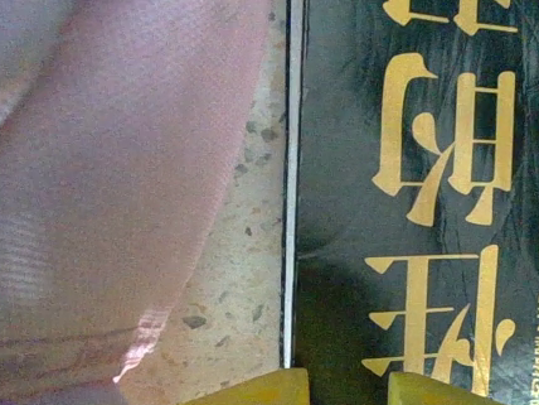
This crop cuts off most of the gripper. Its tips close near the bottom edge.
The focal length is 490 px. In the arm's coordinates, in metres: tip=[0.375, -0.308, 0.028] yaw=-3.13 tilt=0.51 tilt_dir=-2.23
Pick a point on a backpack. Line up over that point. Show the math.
Backpack: at (64, 167)
Spot straight below the gripper: (346, 395)
Error right in the picture ≈ -0.044 m
Error up in the picture ≈ 0.044 m
Picture right, in the arm's axes = (cos(yaw), sin(yaw)) = (cos(-3.13), sin(-3.13)) = (-1.000, -0.012)
Picture up, in the arm's axes = (-sin(yaw), cos(yaw)) = (0.012, -1.000)
Move = error right * picture right + error up * picture up = -0.044 * (-1.000, -0.012) + 0.044 * (0.012, -1.000) = (0.045, -0.043) m
Target = tip + move = (0.375, -0.308) + (0.045, -0.043) = (0.420, -0.351) m
Distance to move = sqrt(0.045^2 + (-0.043)^2) = 0.062 m
Lined up to begin with (within 0.02 m)? 0.062 >= 0.02, so no
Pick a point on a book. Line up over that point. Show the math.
Book: at (442, 167)
Spot straight below the gripper: (346, 395)
Error right in the picture ≈ 0.019 m
Error up in the picture ≈ 0.044 m
Picture right, in the arm's axes = (cos(yaw), sin(yaw)) = (cos(-3.13), sin(-3.13)) = (-1.000, -0.012)
Picture up, in the arm's axes = (-sin(yaw), cos(yaw)) = (0.012, -1.000)
Move = error right * picture right + error up * picture up = 0.019 * (-1.000, -0.012) + 0.044 * (0.012, -1.000) = (-0.018, -0.044) m
Target = tip + move = (0.375, -0.308) + (-0.018, -0.044) = (0.357, -0.352) m
Distance to move = sqrt((-0.018)^2 + (-0.044)^2) = 0.048 m
Lined up to begin with (within 0.02 m)? 0.048 >= 0.02, so no
